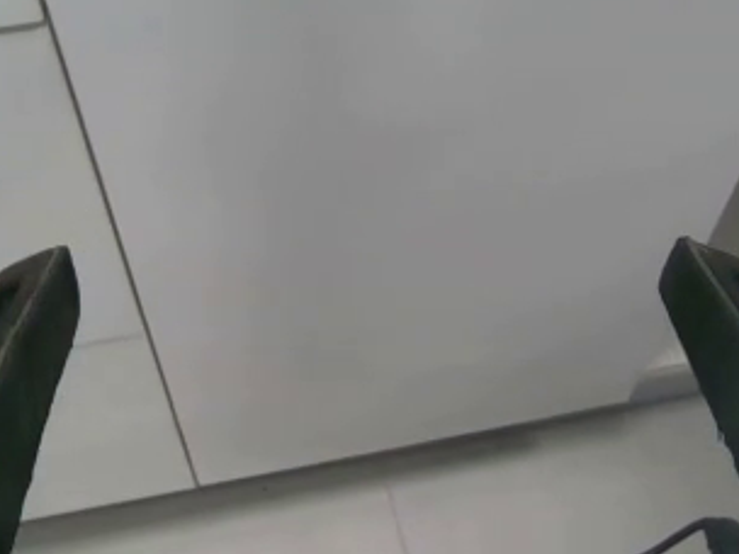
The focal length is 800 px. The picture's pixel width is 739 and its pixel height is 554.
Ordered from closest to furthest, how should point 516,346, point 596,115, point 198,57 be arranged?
point 198,57, point 596,115, point 516,346

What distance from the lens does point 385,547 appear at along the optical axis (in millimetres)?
727

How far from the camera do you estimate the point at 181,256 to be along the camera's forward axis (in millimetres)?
445

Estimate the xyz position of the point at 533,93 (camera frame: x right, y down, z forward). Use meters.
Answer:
(0.085, -0.096, 0.427)

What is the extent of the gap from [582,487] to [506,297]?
309 millimetres

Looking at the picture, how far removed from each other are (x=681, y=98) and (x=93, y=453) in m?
0.461

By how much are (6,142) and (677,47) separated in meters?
0.342

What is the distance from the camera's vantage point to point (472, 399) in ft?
2.177

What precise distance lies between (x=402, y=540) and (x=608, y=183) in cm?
39.9

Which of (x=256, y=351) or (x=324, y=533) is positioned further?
(x=324, y=533)

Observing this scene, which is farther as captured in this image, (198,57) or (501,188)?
(501,188)

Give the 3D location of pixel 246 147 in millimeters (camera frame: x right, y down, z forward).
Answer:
(-63, -65, 399)

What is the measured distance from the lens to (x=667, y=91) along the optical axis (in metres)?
0.454

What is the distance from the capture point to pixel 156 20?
335 millimetres

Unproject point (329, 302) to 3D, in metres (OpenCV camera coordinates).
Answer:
(-0.028, 0.017, 0.514)

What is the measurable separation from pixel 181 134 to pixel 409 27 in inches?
4.70

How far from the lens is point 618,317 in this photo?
24.61 inches

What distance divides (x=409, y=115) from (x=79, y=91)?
163mm

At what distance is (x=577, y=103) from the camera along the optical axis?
0.441 meters

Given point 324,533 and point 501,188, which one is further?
point 324,533

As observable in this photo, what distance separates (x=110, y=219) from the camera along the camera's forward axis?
1.364 ft

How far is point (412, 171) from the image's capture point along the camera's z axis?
0.445 m

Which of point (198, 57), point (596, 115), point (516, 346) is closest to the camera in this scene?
point (198, 57)
